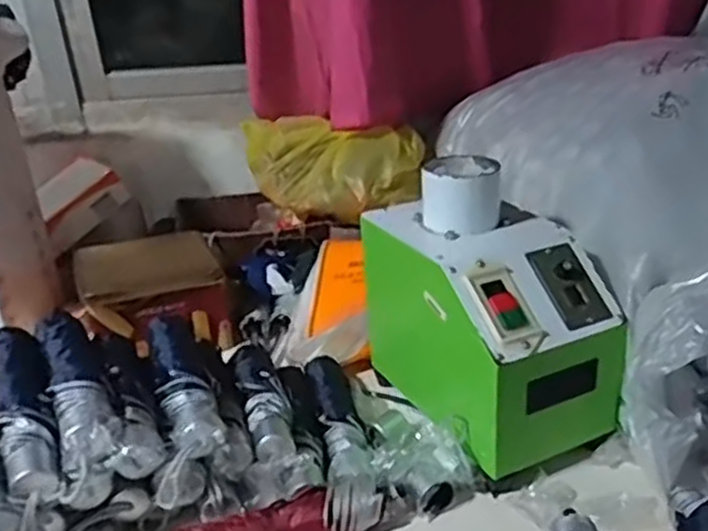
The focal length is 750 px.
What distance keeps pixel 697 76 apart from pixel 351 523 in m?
0.72

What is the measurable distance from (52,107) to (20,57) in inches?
10.89

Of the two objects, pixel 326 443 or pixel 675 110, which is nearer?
pixel 326 443

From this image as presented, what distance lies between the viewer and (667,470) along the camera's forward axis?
0.70 m

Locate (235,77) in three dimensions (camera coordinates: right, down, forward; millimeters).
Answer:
(-187, -301, 1310)

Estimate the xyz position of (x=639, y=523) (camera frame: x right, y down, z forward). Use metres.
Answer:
(0.283, 0.257, 0.695)

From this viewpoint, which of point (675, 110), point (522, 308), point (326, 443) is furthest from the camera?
point (675, 110)

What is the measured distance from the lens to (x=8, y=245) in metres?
1.10

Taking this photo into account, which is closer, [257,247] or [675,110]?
[675,110]

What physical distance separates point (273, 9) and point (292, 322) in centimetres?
55.5

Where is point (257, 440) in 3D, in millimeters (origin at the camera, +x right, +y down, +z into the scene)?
(-99, 185, 785)

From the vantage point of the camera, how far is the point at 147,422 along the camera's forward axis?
2.499ft

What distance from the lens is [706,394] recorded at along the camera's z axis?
765 millimetres

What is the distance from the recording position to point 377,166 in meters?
1.22

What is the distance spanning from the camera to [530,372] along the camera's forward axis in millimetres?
723

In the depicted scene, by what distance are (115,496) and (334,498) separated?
209 millimetres

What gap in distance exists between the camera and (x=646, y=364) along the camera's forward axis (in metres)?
0.68

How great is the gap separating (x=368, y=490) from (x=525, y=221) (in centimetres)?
34.8

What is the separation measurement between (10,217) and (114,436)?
0.50 metres

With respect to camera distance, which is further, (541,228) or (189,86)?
(189,86)

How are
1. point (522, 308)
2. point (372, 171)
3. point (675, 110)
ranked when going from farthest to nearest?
point (372, 171) → point (675, 110) → point (522, 308)

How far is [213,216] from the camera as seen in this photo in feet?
4.61

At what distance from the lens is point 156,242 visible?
3.767ft
